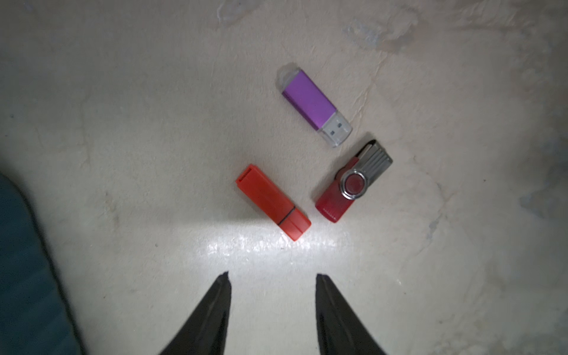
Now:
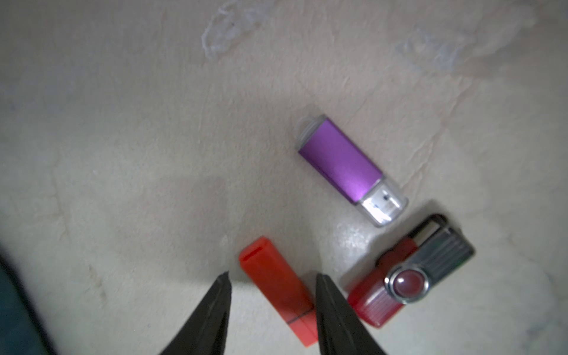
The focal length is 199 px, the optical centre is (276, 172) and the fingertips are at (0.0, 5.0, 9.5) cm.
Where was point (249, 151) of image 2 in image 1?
[247, 94]
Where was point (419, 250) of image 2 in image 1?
[360, 160]
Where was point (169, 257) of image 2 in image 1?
[180, 180]
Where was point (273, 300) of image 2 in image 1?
[264, 209]
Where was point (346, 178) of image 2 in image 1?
[314, 113]
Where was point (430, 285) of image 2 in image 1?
[367, 185]
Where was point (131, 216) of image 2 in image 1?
[149, 145]
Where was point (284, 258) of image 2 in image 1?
[270, 178]
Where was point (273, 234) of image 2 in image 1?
[263, 159]
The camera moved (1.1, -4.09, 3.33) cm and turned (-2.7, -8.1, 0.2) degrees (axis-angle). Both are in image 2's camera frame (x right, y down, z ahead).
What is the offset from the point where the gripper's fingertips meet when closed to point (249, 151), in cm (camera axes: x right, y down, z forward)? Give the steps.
Match in image 1: (247, 94)
Lens distortion: small, but non-square pixels can throw off triangulation
Depth ~ 8.5 cm
Right of the camera = (x - centre x) * depth / focal length = (249 - 276) * 8.5 / 199 = -1.2 cm
Down from the camera = (y - centre y) * depth / focal length = (151 - 172) * 8.5 / 199 = -0.9 cm
From the fingertips = (right, down, depth) - fingertips = (-1.2, -0.9, 8.5) - (0.0, 5.0, 9.5) = (-1.2, -5.9, -1.0) cm
Would closing now pinch that exact spot? no
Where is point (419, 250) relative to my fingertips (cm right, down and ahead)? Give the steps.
Match in image 1: (360, 160)
Lens distortion: small
Without the rotation = (360, 160) rotated by (2.7, 8.1, -0.2) degrees = (396, 149)
Shift in y = 149 - 250 = -101 px
Pixels from centre = 149 - 172 = -23 px
Depth = (focal length * move down - pixels from centre * move ahead) / shift = (199 * (-4.09) - (-23) * 3.33) / (-101) = (-813.91 - (-76.59)) / (-101) = -737.32 / (-101) = 7.3 cm
Right of the camera ~ 5.3 cm
Down from the camera ~ 2.7 cm
From the fingertips = (right, down, depth) - fingertips = (5.3, 2.7, 7.3) - (0.0, 5.0, 9.5) = (5.3, -2.3, -2.2) cm
Would closing now pinch that exact spot? no
